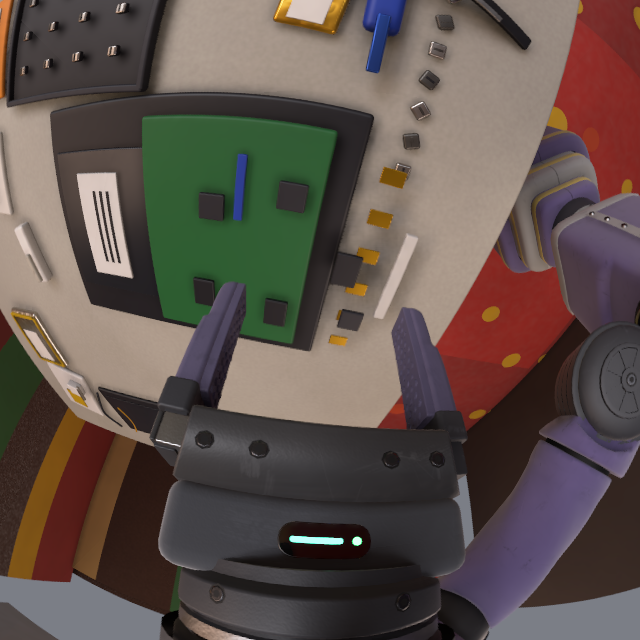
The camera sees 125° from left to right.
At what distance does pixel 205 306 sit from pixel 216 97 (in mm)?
220

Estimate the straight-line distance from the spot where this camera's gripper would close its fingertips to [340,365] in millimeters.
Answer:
277

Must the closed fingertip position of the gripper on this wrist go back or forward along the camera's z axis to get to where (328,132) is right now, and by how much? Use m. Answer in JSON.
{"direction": "forward", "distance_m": 0.058}

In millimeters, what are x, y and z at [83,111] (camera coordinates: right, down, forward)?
(-232, -204, 166)

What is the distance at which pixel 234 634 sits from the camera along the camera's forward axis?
26mm

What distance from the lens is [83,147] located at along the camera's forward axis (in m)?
0.193

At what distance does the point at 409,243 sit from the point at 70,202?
1.214ft

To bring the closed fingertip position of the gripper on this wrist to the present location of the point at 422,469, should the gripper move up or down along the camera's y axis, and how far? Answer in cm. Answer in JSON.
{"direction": "down", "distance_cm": 4.2}

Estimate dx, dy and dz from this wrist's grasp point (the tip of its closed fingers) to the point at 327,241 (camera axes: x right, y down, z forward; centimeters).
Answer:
(0.6, -6.8, 13.4)

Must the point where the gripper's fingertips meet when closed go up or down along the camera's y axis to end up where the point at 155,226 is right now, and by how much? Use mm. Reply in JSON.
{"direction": "up", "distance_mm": 88}

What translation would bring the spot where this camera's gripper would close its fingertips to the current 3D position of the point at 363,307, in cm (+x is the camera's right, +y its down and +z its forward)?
(4.7, -0.9, 19.5)

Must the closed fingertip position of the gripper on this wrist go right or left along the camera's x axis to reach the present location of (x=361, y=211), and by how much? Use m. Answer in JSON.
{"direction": "right", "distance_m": 0.036}

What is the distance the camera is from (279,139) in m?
0.194

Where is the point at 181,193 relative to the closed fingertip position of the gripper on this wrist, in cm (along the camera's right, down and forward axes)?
(-12.6, -10.9, 9.5)

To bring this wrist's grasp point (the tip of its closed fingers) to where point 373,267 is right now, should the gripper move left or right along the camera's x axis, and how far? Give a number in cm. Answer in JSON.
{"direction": "right", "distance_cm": 5.3}

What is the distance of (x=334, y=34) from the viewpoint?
0.475 ft

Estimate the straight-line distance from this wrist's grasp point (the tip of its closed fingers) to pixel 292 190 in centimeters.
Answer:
13.3

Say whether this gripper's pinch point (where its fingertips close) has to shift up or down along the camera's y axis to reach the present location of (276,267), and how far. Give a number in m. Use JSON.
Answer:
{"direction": "up", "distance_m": 0.045}

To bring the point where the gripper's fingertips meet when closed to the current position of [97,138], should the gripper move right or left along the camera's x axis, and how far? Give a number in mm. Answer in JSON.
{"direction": "left", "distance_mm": 220}

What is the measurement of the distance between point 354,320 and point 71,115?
38.1 centimetres
